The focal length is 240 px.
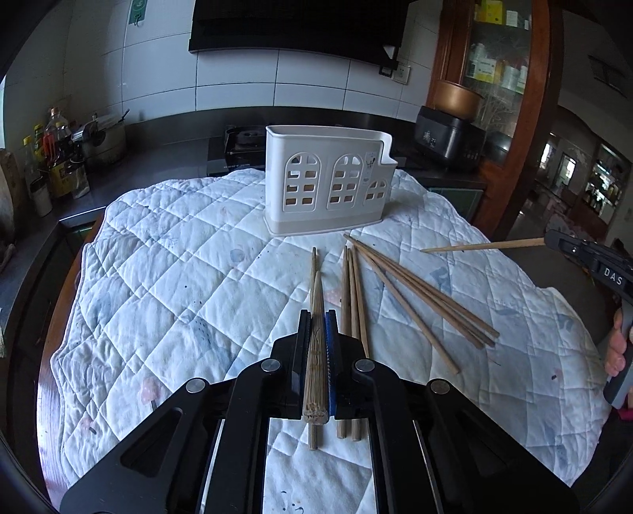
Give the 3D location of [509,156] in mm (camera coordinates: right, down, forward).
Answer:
(845, -440, 771)

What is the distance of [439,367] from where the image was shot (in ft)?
0.678

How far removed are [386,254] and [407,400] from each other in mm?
296

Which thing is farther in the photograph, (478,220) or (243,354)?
(478,220)

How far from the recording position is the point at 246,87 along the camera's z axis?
788 mm

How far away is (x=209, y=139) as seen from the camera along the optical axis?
2.633 feet

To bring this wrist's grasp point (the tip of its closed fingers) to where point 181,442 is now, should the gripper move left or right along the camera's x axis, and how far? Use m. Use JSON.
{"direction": "left", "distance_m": 0.033}

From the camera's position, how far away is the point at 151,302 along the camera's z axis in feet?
0.728

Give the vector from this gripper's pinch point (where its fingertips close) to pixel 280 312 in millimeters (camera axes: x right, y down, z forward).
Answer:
(-39, 22, 111)

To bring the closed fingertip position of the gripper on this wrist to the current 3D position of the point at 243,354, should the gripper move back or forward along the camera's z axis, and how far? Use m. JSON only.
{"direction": "forward", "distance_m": 0.068}

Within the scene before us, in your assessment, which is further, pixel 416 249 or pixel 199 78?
pixel 199 78

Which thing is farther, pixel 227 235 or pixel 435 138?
pixel 435 138

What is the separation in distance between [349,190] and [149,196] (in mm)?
387

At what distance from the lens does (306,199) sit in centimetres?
32.0

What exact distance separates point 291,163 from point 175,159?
22.72 inches

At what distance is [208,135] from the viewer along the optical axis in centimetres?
83.3

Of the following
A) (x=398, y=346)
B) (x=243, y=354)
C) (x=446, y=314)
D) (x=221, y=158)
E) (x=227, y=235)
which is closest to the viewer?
(x=243, y=354)

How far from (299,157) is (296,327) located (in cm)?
19.3

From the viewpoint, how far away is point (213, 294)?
0.247 m

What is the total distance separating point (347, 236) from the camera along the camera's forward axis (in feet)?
1.139

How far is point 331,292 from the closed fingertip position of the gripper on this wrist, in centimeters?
14.2

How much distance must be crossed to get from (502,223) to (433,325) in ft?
3.461

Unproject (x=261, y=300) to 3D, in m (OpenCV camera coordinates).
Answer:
(-0.061, 0.047, 0.249)

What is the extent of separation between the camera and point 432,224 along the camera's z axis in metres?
0.425

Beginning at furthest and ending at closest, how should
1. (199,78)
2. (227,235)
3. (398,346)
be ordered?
(199,78)
(227,235)
(398,346)

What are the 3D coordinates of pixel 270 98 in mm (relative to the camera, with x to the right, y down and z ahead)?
(-204, -661, 860)

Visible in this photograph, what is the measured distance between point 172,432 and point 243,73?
1075 millimetres
